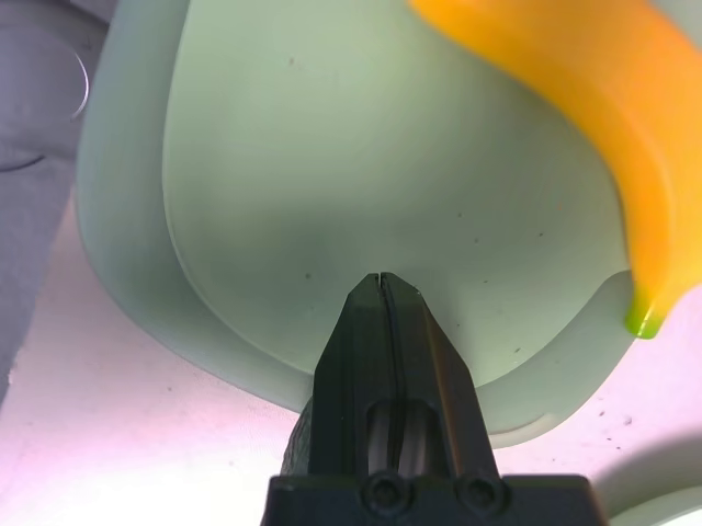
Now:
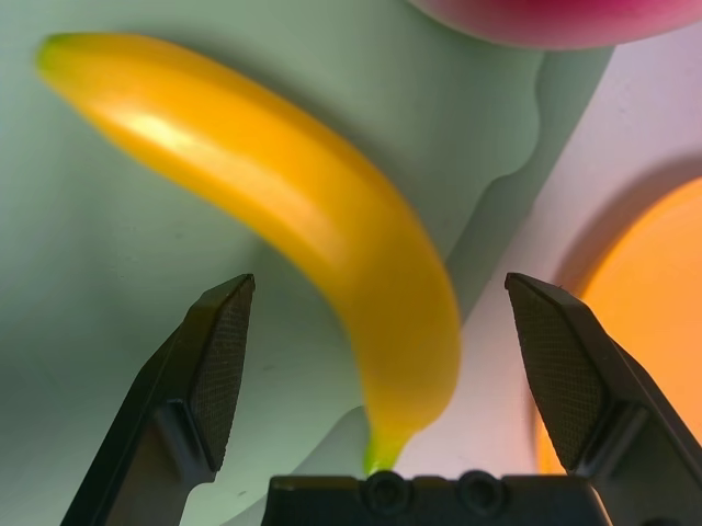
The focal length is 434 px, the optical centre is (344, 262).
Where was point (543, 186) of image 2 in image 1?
out of view
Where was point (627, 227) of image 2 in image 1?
out of view
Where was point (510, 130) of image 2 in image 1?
out of view
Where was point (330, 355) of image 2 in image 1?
[591, 228]
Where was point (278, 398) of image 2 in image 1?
[542, 271]
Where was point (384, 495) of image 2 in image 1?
on the gripper
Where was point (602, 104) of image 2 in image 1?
out of view
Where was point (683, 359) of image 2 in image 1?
out of view
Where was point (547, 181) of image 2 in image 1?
out of view
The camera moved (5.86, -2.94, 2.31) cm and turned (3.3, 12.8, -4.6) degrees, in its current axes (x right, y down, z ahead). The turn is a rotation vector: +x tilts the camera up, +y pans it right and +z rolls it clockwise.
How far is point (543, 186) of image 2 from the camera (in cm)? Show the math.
Same point in image 1: out of view, so can't triangulate
Depth ≈ 16.2 cm
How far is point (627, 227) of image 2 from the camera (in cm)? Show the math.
Same point in image 1: out of view, so can't triangulate
Depth ≈ 17.5 cm
